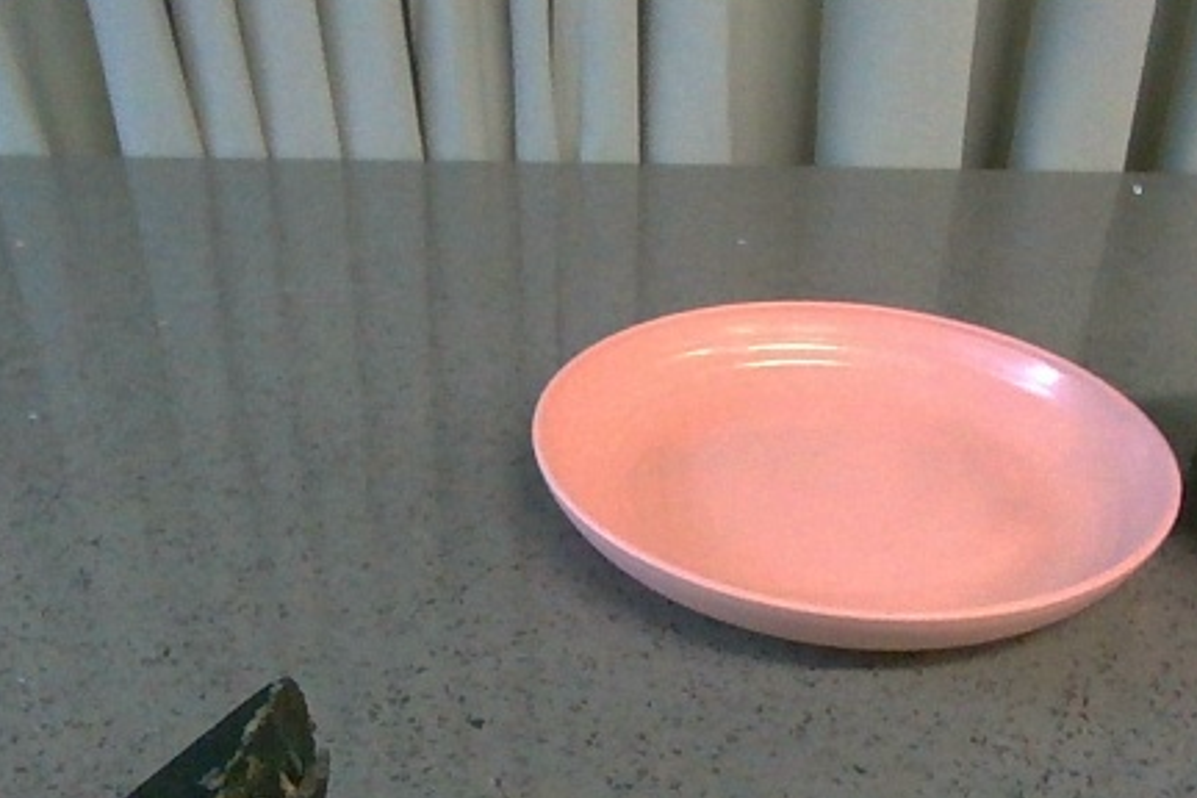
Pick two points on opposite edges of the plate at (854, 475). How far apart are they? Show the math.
Actual size ≈ 18.4 cm
Opposite edges: (544, 475), (1178, 475)
Size in the image = 1178 - 544 = 634 px
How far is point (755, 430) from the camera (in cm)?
38.4
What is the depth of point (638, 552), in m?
0.280
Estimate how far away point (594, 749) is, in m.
0.259
